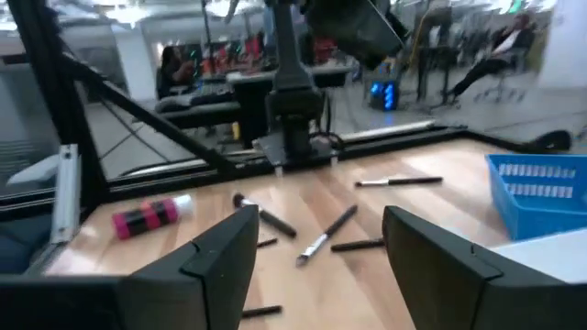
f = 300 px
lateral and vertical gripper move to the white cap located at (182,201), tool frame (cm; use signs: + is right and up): -16.8, -13.7
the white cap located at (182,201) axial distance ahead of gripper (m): 0.279
